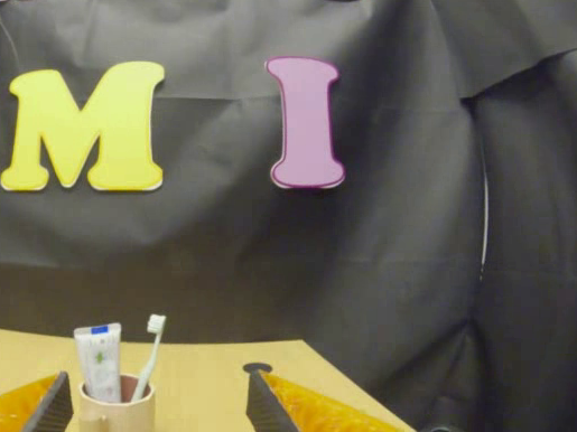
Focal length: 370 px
**whats closer to the camera point (x=132, y=356) or point (x=196, y=193)**
point (x=132, y=356)

**From where this photo was taken, how far away is point (x=167, y=129)? (Unit: cm)**
68.8

**For this image, determine the depth of point (x=86, y=301). (Unit: cm)**
62.4

